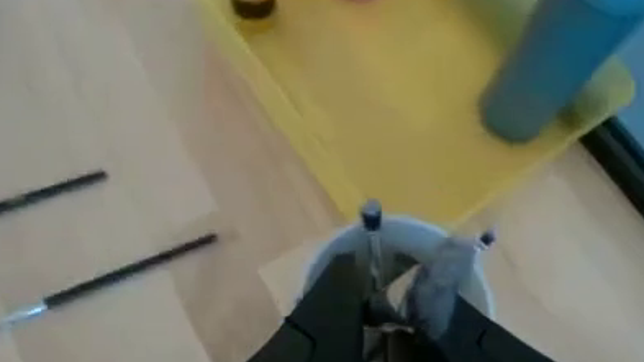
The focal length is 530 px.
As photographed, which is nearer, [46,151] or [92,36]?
[46,151]

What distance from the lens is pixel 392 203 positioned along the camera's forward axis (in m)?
0.35

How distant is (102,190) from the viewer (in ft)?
1.12

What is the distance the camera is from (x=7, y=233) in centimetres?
32.9

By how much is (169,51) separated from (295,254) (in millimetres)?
176

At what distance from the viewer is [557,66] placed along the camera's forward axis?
28.9 cm

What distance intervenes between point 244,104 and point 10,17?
0.19m

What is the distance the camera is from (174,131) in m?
0.36

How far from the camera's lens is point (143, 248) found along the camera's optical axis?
1.083 ft

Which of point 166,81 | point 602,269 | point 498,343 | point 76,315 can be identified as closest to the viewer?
point 498,343

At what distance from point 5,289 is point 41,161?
0.276ft

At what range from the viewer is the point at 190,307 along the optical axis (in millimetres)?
317

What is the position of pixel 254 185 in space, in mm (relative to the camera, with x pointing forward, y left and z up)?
(349, 44, -3)

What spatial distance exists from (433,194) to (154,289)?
18.6 cm

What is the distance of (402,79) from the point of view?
385 mm

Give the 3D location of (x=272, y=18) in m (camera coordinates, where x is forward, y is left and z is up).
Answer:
(0.393, 0.036, 0.119)

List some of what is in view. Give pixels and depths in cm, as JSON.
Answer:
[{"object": "thin brush", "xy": [372, 251], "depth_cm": 22.0}]

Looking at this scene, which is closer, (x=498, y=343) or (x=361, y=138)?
(x=498, y=343)
